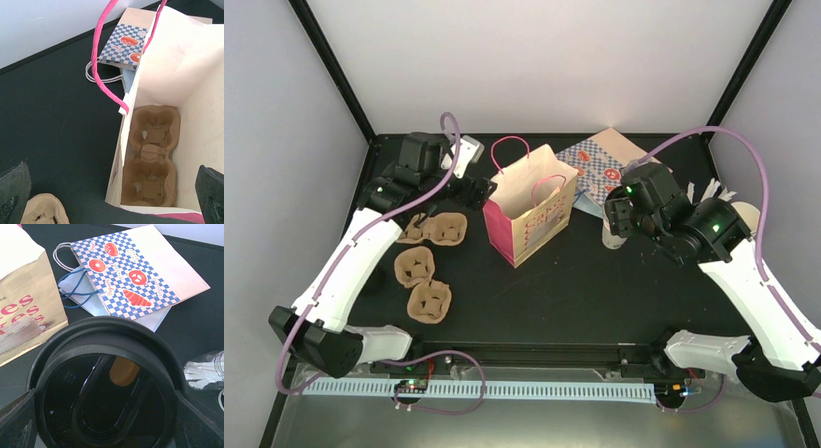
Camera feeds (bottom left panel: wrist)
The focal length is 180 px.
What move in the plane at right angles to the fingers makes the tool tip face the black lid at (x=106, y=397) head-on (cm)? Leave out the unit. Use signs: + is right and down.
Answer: +0.1, -0.4
